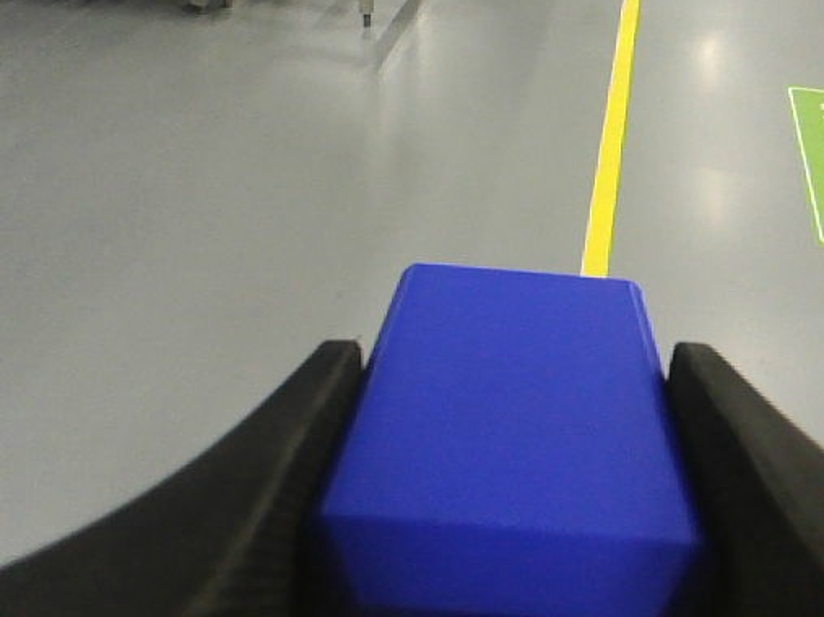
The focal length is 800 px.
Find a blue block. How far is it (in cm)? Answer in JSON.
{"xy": [507, 479], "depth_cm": 10.9}
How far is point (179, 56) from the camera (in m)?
2.33
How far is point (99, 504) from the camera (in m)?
1.19
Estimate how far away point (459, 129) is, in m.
2.10
